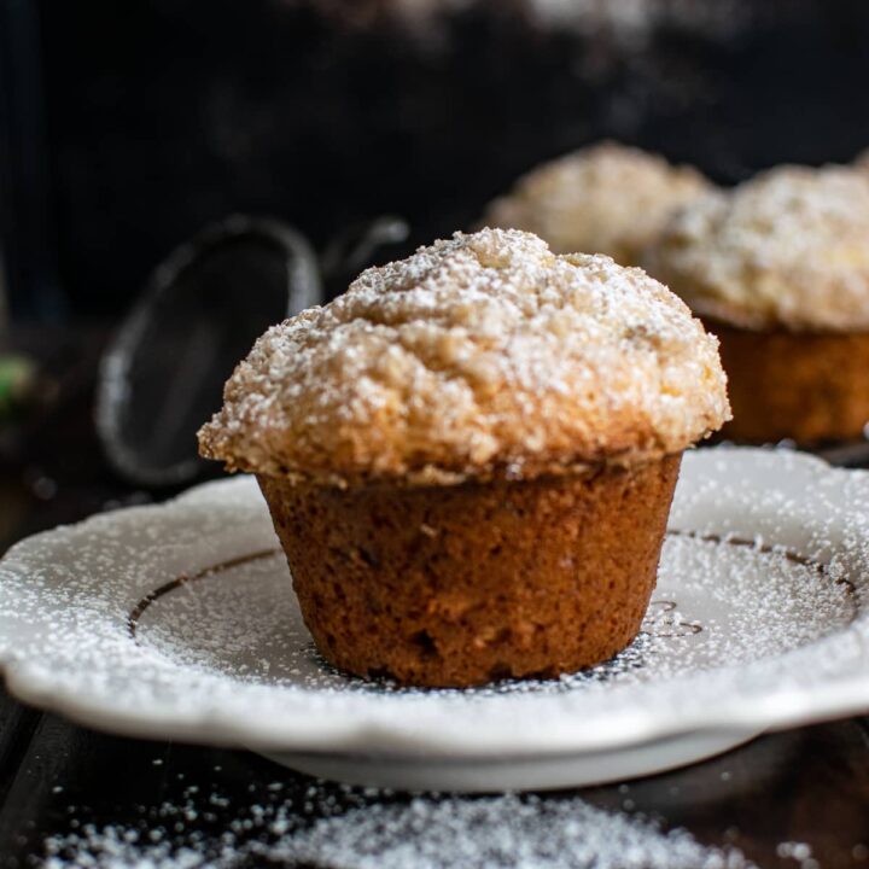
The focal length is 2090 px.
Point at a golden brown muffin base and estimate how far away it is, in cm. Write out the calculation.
Position in the image: (476, 570)
Edges: (295, 581), (657, 559)
Size in the image = √((657 - 295)² + (581 - 559)²) = 363 px
Physical size ≈ 5.2 cm
Distance = focal length × physical size / size in the image = 2090 × 5.2 / 363 = 29.9 cm
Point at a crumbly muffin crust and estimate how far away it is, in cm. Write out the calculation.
Position in the image: (474, 371)
Edges: (225, 400), (717, 349)
Size in the image = √((717 - 225)² + (400 - 349)²) = 495 px
Physical size ≈ 6.9 cm
Distance = focal length × physical size / size in the image = 2090 × 6.9 / 495 = 29.1 cm
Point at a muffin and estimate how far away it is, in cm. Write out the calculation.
Position in the image: (474, 458)
Edges: (286, 552), (706, 334)
Size in the image = √((706 - 286)² + (552 - 334)²) = 473 px
Physical size ≈ 6.7 cm
Distance = focal length × physical size / size in the image = 2090 × 6.7 / 473 = 29.6 cm
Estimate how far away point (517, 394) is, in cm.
28.2
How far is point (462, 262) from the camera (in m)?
0.304
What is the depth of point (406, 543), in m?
0.296
